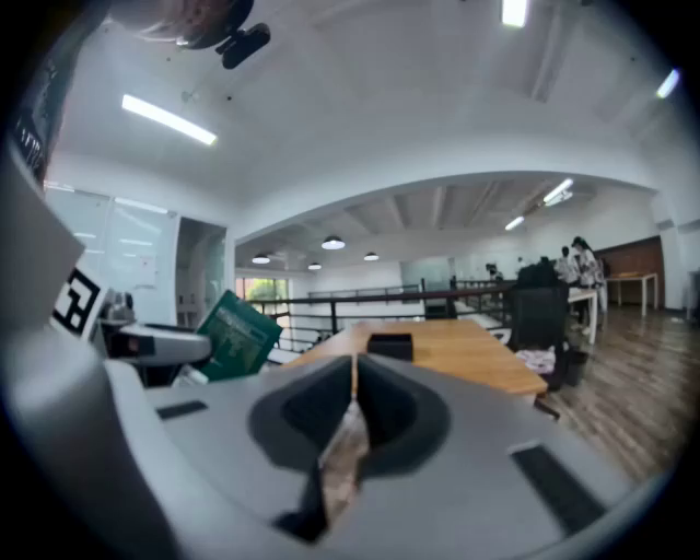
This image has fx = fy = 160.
distance from camera to point (x=467, y=273) (cm) = 595
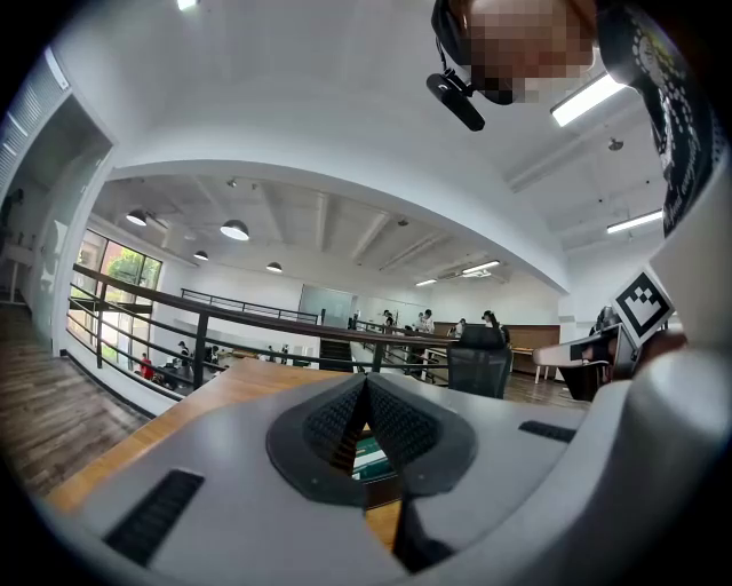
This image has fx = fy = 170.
distance from camera to point (x=372, y=220) (cm) = 441
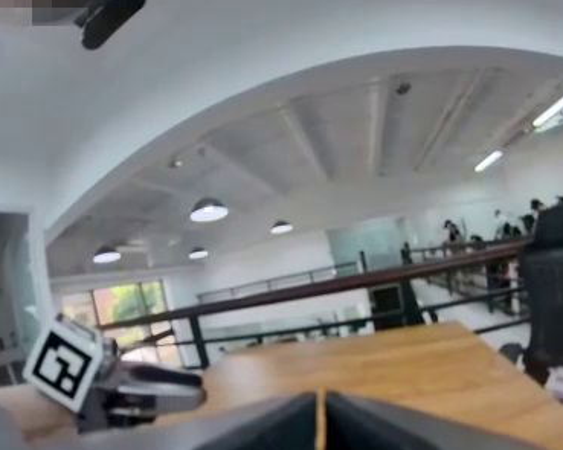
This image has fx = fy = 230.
distance from camera to point (x=221, y=238) (cm) = 751
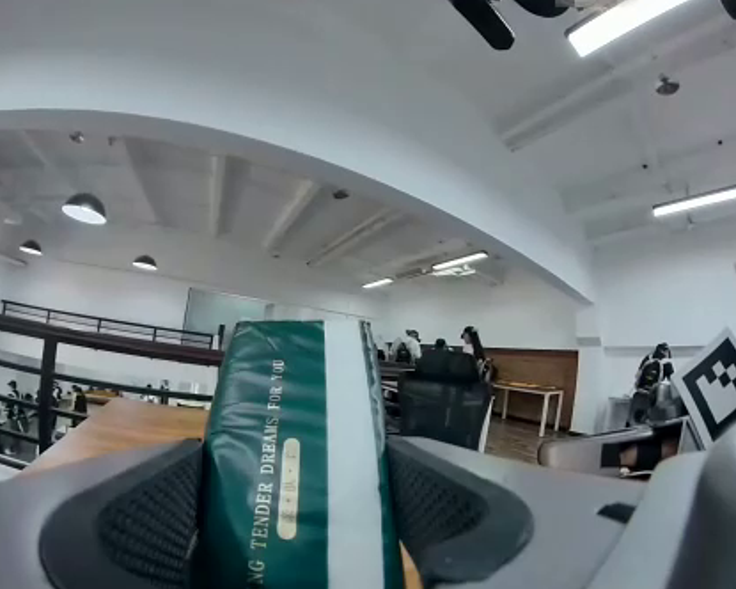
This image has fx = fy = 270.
distance from camera to point (x=405, y=105) (cm) = 206
